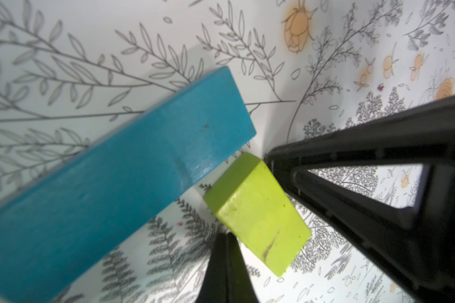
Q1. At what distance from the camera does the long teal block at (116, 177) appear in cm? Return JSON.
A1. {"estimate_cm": 5.7}

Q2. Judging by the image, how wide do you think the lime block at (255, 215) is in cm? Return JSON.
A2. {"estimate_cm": 2.9}

